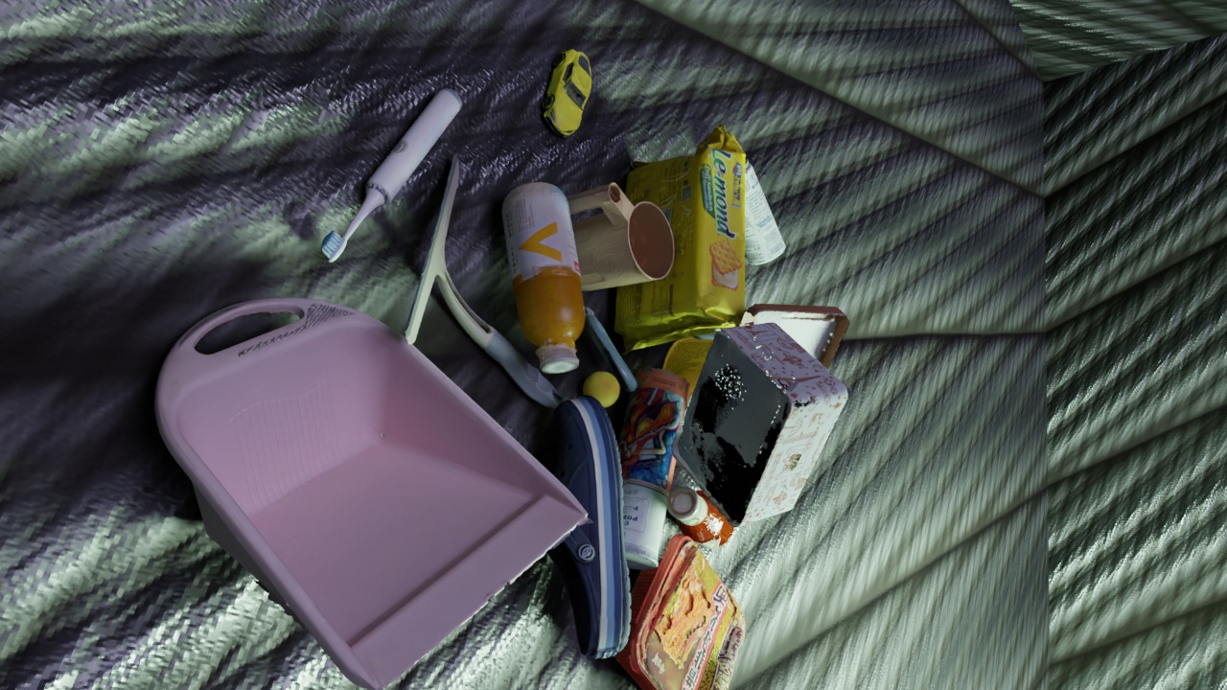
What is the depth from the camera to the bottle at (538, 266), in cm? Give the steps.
Edge pixels: (532, 182), (562, 373)
Physical span parallel to the image plane ≈ 19.0 cm
Apparent span = sqrt((562 - 532)^2 + (373 - 182)^2) = 193 px
Focal length ≈ 880 px
Distance = focal length * physical span / apparent span = 880 * 19.0 / 193 = 86.6 cm
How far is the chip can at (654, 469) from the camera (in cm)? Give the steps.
Edge pixels: (664, 369), (628, 566)
Physical span parallel to the image plane ≈ 22.3 cm
Apparent span = sqrt((664 - 628)^2 + (566 - 369)^2) = 200 px
Distance = focal length * physical span / apparent span = 880 * 22.3 / 200 = 98.1 cm
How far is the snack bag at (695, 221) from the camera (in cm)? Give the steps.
Edge pixels: (713, 129), (711, 335)
Physical span parallel to the image plane ≈ 23.5 cm
Apparent span = sqrt((713 - 711)^2 + (335 - 129)^2) = 206 px
Distance = focal length * physical span / apparent span = 880 * 23.5 / 206 = 100.4 cm
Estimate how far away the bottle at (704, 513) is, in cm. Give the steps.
Edge pixels: (672, 490), (723, 544)
Physical span parallel to the image plane ≈ 8.5 cm
Apparent span = sqrt((723 - 672)^2 + (544 - 490)^2) = 74 px
Distance = focal length * physical span / apparent span = 880 * 8.5 / 74 = 101.1 cm
